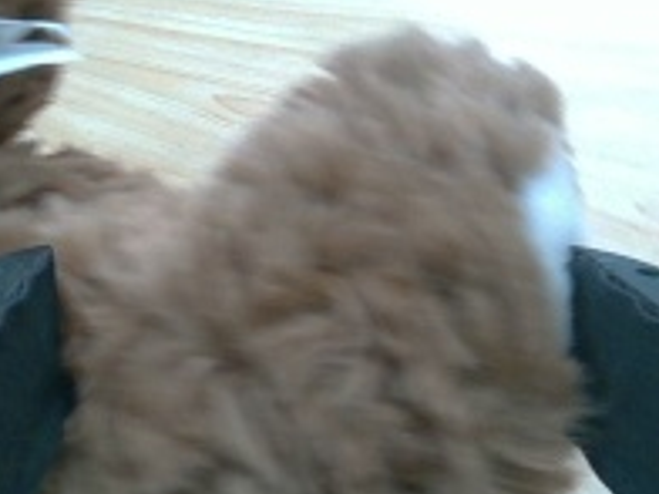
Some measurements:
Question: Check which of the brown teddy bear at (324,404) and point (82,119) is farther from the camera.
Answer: point (82,119)

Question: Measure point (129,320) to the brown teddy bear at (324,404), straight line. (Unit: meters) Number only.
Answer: 0.028

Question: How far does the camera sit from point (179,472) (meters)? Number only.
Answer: 0.089

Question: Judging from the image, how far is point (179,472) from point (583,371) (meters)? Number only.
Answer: 0.053

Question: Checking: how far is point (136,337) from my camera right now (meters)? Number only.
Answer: 0.094

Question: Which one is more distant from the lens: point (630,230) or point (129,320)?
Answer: point (630,230)

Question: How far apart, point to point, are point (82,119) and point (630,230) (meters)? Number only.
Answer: 0.258

